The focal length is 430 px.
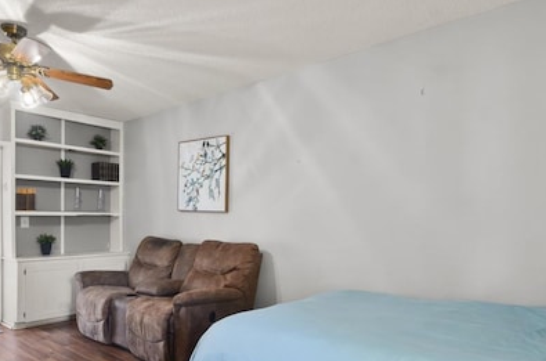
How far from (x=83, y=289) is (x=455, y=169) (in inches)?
144

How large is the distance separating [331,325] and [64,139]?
443 centimetres

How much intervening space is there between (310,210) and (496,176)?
55.2 inches

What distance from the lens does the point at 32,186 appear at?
4.95m

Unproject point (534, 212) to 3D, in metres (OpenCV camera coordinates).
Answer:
(1.50, 0.19, 2.49)

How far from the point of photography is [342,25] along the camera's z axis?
9.57 feet

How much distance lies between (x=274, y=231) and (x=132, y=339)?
1552 millimetres

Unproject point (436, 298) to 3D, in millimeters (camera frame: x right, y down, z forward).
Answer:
(1075, 780, 2783)

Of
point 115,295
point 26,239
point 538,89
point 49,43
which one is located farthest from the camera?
point 26,239

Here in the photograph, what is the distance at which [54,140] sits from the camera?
5.14 m

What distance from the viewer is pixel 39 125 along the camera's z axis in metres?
4.99

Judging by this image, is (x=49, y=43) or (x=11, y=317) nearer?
(x=49, y=43)

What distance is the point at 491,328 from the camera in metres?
1.92

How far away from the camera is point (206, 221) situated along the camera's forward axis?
442cm

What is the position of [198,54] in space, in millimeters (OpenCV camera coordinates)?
(-579, -956, 3384)

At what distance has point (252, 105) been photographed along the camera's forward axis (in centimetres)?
408

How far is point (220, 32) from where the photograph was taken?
2.99 meters

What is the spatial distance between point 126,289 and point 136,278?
0.29m

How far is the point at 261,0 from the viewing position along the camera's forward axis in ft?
8.45

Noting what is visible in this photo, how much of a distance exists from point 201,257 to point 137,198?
1.73 metres

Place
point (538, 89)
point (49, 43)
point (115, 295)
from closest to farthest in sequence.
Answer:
point (538, 89), point (49, 43), point (115, 295)

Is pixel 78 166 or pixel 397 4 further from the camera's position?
pixel 78 166

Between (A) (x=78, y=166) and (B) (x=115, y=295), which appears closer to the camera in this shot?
(B) (x=115, y=295)
